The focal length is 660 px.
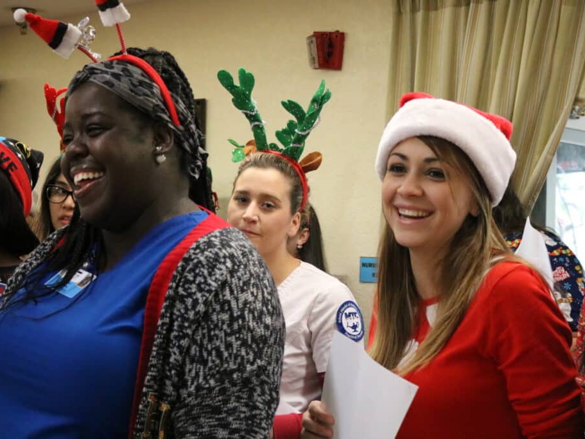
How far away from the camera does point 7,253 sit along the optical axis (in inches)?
65.8

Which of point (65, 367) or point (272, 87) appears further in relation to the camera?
point (272, 87)

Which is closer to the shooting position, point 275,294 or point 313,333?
point 275,294

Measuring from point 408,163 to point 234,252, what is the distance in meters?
0.54

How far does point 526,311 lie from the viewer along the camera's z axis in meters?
1.10

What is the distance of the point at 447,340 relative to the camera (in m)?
1.19

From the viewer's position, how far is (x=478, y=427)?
1.13 meters

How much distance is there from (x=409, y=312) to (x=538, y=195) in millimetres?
1919

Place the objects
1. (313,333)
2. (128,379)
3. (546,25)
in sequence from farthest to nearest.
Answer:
1. (546,25)
2. (313,333)
3. (128,379)

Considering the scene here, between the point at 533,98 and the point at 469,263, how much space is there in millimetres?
1935

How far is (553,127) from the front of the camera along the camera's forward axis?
290 cm

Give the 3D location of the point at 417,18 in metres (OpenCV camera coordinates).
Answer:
(0.61, -0.99, 3.25)

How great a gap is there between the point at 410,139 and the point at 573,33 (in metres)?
1.92

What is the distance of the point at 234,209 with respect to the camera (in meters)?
2.08

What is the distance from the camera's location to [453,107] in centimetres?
131

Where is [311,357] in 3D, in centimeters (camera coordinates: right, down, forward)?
(5, 38, 181)

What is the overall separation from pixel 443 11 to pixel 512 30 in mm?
350

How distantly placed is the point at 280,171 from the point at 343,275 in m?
1.48

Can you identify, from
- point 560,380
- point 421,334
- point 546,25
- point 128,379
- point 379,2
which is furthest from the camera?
point 379,2

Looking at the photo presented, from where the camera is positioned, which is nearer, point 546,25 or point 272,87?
point 546,25

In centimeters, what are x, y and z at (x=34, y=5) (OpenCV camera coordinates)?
(-173, -143, 439)

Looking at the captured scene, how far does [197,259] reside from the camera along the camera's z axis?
871mm

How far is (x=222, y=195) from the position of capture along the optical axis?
3981 mm
